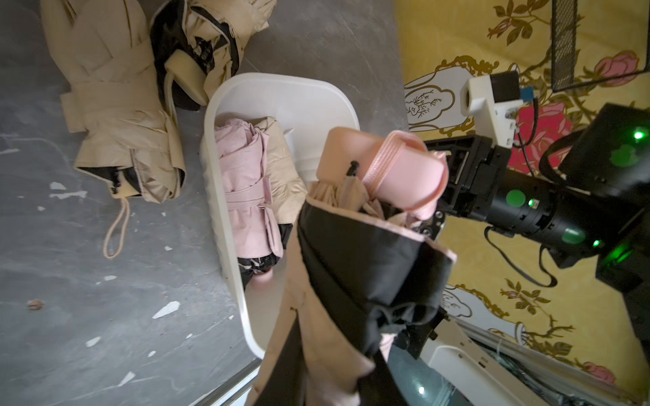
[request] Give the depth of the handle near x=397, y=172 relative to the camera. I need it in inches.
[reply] 3.3 in
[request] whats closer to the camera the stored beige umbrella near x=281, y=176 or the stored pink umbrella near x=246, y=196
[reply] the stored pink umbrella
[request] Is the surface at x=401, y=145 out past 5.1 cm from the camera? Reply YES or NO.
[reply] YES
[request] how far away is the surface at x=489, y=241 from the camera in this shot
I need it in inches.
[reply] 21.9 in
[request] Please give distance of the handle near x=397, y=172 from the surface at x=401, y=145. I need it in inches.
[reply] 0.4 in
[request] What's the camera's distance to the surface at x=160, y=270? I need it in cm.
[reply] 26.1 cm
